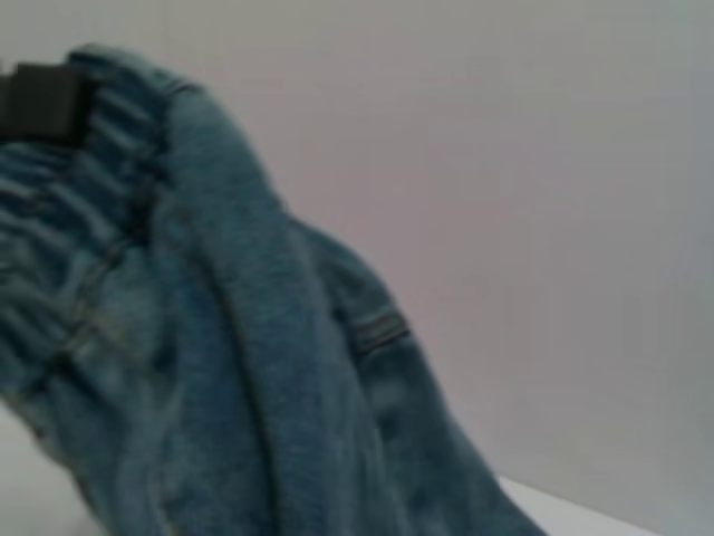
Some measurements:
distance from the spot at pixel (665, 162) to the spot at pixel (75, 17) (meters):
0.463
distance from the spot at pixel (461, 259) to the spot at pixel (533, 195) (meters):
0.062
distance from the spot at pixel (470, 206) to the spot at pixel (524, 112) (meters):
0.063
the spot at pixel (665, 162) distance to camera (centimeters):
34.5
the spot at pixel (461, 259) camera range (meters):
0.420
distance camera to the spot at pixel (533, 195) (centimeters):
38.5
